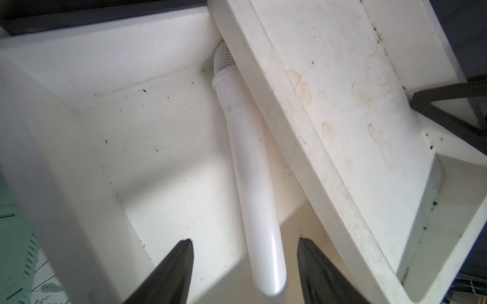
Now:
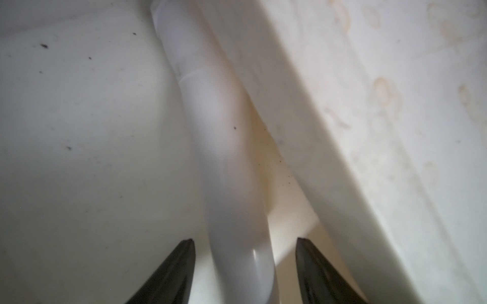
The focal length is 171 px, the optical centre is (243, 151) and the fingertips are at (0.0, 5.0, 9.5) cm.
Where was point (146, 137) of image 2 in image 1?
[202, 144]
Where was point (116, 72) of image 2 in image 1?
[185, 106]
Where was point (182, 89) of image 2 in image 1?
[227, 118]
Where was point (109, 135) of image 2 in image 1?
[180, 143]
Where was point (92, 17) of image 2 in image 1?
[174, 75]
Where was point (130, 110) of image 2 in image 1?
[192, 128]
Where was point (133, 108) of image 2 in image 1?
[194, 127]
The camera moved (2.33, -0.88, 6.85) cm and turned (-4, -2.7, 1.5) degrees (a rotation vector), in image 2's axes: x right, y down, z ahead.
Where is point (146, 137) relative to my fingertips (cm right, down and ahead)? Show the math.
In image 1: (202, 144)
Lens distortion: small
With the camera's turn undone = (202, 144) rotated by (4, 2.7, -1.5) degrees = (210, 133)
Parallax in x = 210 − 146 = 64 px
Pixels from centre = 210 − 243 = -33 px
Depth = (focal length × move right − pixels from centre × move ahead) / parallax = (171 × 2.33 − (-33) × 6.85) / 64 = (398.43 − (-226.05)) / 64 = 624.48 / 64 = 9.8 cm
Right of the camera = (x − centre x) × depth / focal length = (146 − 243) × 9.8 / 171 = -5.6 cm
Down from the camera = (y − centre y) × depth / focal length = (137 − 151) × 9.8 / 171 = -0.8 cm
Offset = (right, down, depth) − fingertips = (-5.6, -0.8, 9.8) − (0.0, 5.0, 9.5) = (-5.6, -5.8, 0.3) cm
Between the fingers? no
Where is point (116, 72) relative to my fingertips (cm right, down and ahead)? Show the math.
In image 1: (185, 106)
Lens distortion: small
With the camera's turn undone = (185, 106) rotated by (4, 2.7, -1.5) degrees = (191, 95)
Parallax in x = 191 − 116 = 75 px
Pixels from centre = 191 − 243 = -52 px
Depth = (focal length × move right − pixels from centre × move ahead) / parallax = (171 × 2.33 − (-52) × 6.85) / 75 = (398.43 − (-356.2)) / 75 = 754.63 / 75 = 10.1 cm
Right of the camera ≈ -7.5 cm
Down from the camera ≈ -4.4 cm
Offset = (right, down, depth) − fingertips = (-7.5, -4.4, 10.1) − (0.0, 5.0, 9.5) = (-7.5, -9.4, 0.6) cm
Between the fingers? no
